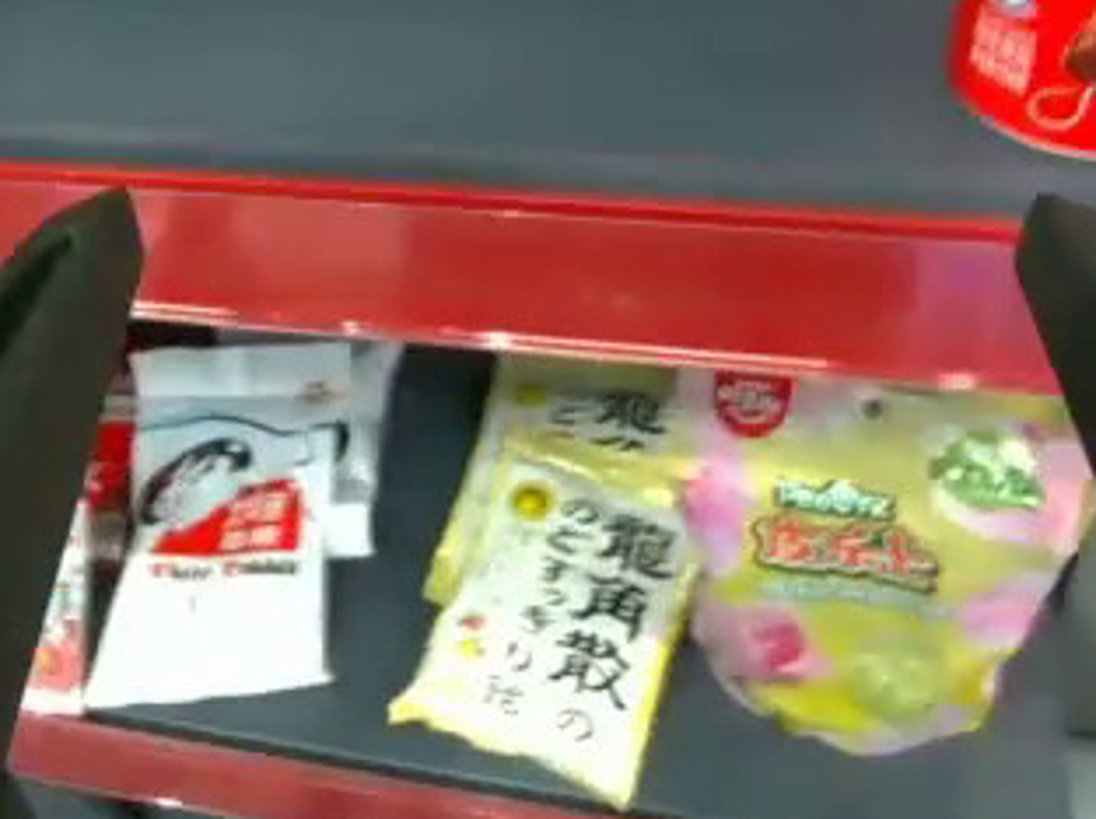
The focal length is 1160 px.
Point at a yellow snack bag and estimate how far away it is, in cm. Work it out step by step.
Position in the image: (555, 631)
Edge pixels: (510, 755), (609, 489)
Size in pixels = √((609 − 510)² + (755 − 489)²) = 284 px
Real size ≈ 15.3 cm
Depth = focal length × real size ÷ size in pixels = 1160 × 15.3 ÷ 284 = 62.5 cm
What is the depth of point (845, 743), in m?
0.568
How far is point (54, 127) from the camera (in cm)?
30.5
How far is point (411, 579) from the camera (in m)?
0.668
